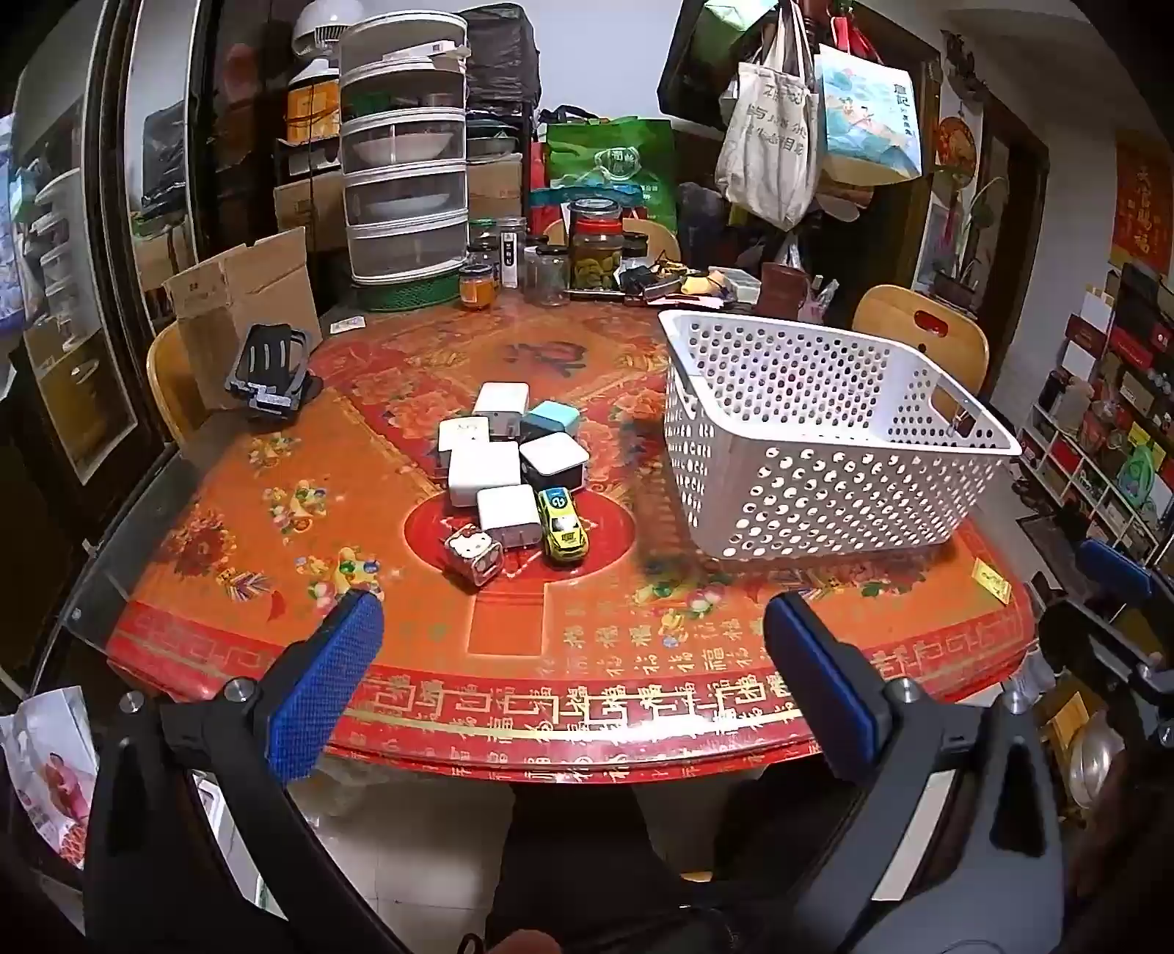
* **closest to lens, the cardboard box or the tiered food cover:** The cardboard box.
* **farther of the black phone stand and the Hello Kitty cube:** The black phone stand.
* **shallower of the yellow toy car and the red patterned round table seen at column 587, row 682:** The red patterned round table.
